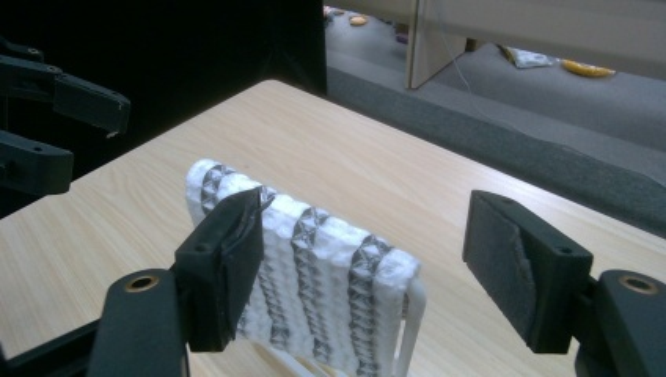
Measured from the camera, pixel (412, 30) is 5.1 feet away.
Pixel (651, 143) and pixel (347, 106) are 4.2 feet apart.
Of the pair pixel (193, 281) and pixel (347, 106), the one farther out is pixel (347, 106).
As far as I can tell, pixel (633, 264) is 1.1 feet from the camera.
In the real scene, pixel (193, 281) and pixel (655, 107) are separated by 7.1 feet, point to point.
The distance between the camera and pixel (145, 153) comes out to 1.8 feet.
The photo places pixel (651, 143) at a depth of 4.6 feet.
